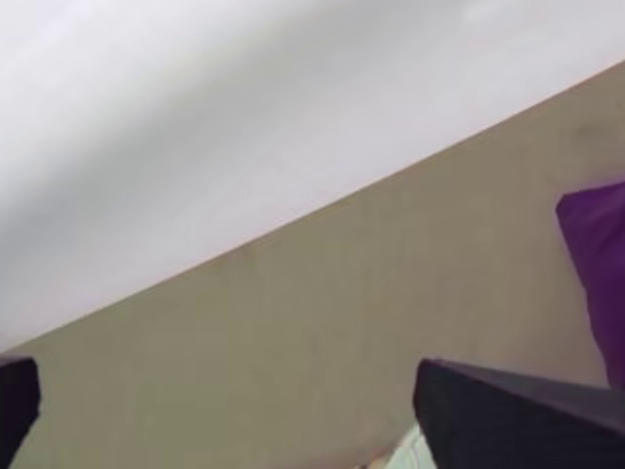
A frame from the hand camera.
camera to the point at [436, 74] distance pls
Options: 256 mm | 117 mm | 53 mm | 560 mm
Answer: 560 mm
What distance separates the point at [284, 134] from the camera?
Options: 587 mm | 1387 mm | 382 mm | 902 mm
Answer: 587 mm
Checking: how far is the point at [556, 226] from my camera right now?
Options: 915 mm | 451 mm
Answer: 451 mm
